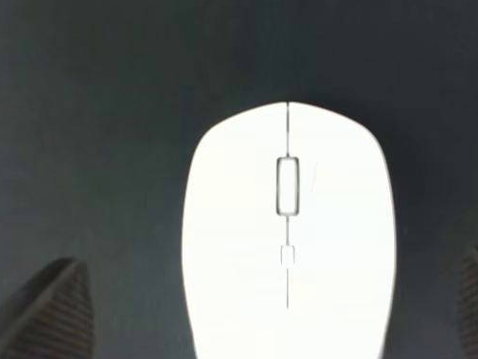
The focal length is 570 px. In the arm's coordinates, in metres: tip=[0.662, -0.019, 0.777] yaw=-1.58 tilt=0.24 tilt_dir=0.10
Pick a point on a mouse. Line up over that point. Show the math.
Mouse: pixel (289, 228)
Spot straight below the gripper: (273, 227)
Offset right in the image ≈ 0.004 m
Offset up in the image ≈ 0.000 m
Image right, in the arm's axes = (cos(yaw), sin(yaw)) = (cos(-1.58), sin(-1.58)) = (-0.009, -1.000)
Image up, in the arm's axes = (-sin(yaw), cos(yaw)) = (1.000, -0.009)
Move = offset right * image right + offset up * image up = 0.004 * (-0.009, -1.000) + 0.000 * (1.000, -0.009) = (0.000, -0.004) m
Goal = tip + move = (0.662, -0.019) + (0.000, -0.004) = (0.662, -0.023) m
Distance to move = sqrt(0.000^2 + (-0.004)^2) = 0.004 m
Lined up before moving (within 0.02 m)? 0.004 < 0.02, so yes
